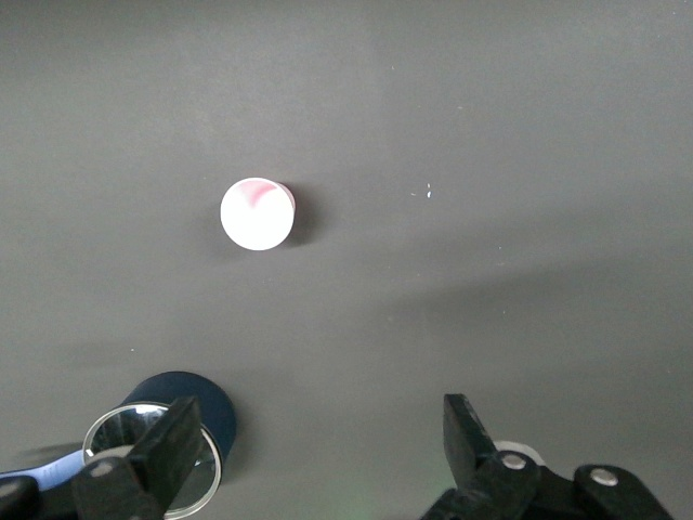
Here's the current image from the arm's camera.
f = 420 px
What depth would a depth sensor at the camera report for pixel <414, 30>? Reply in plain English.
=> Seen from the camera, pixel <414, 30> lies at a depth of 45.7 centimetres.
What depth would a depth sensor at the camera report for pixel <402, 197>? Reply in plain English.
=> Seen from the camera, pixel <402, 197> lies at a depth of 50.5 centimetres.
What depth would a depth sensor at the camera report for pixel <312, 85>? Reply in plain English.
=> Seen from the camera, pixel <312, 85> lies at a depth of 47.5 centimetres.
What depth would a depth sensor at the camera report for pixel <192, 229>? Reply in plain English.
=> Seen from the camera, pixel <192, 229> lies at a depth of 52.2 centimetres.
